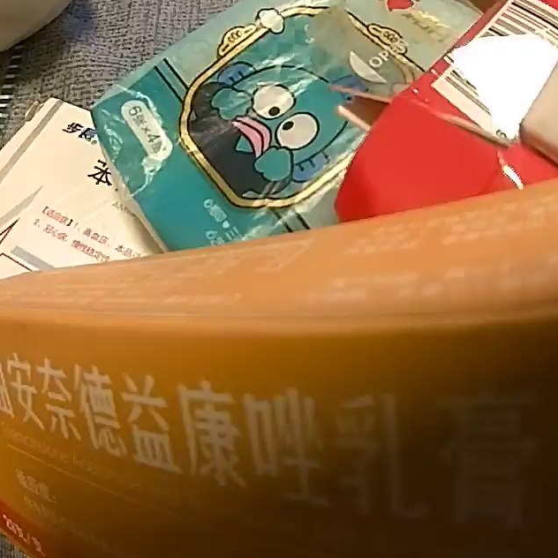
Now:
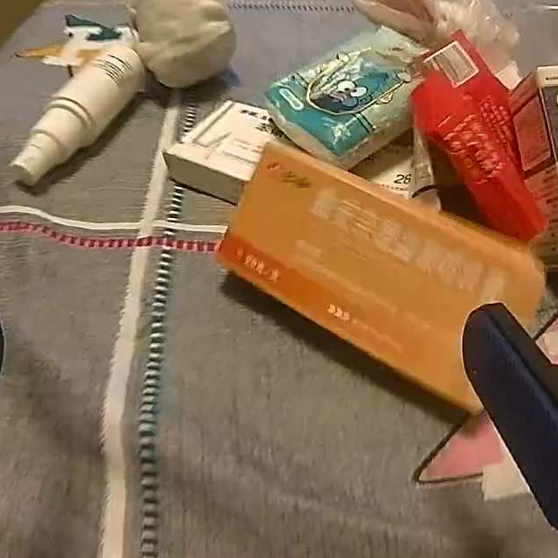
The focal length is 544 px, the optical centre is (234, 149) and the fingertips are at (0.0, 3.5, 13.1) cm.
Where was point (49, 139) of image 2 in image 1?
out of view
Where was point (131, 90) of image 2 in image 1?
out of view
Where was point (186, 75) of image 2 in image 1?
out of view
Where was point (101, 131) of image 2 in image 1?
out of view
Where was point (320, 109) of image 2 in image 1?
[208, 171]
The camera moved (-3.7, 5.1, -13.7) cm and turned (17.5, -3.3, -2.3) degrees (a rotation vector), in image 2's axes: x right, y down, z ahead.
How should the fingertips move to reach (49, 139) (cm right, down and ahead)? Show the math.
In image 1: out of view, so can't triangulate
Estimated depth ≈ 23.7 cm
Right of the camera ≈ -8.4 cm
Down from the camera ≈ -0.5 cm
Offset = (right, down, depth) − fingertips = (-8.4, -0.5, 23.7) − (0.0, 3.5, 13.1) = (-8.4, -4.0, 10.6) cm
If I closed now, would that point be between the fingertips? no
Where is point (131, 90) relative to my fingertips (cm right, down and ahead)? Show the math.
In image 1: out of view, so can't triangulate
Estimated depth ≈ 28.2 cm
Right of the camera = (x − centre x) × depth ÷ focal length = (131 − 234) × 28.2 ÷ 544 = -5.3 cm
Down from the camera = (y − centre y) × depth ÷ focal length = (90 − 149) × 28.2 ÷ 544 = -3.1 cm
Offset = (right, down, depth) − fingertips = (-5.3, -3.1, 28.2) − (0.0, 3.5, 13.1) = (-5.3, -6.6, 15.1) cm
If I closed now, would that point be between the fingertips? no
